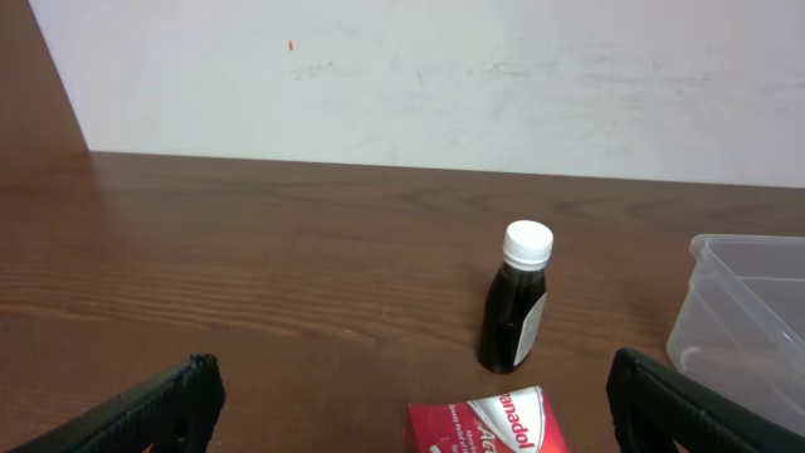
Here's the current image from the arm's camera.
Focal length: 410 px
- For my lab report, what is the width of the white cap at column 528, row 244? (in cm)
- 3.0 centimeters
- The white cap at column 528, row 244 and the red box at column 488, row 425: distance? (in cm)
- 10.8 centimeters
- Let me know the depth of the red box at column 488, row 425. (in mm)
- 228 millimeters
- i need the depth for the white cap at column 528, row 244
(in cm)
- 25.3 centimeters
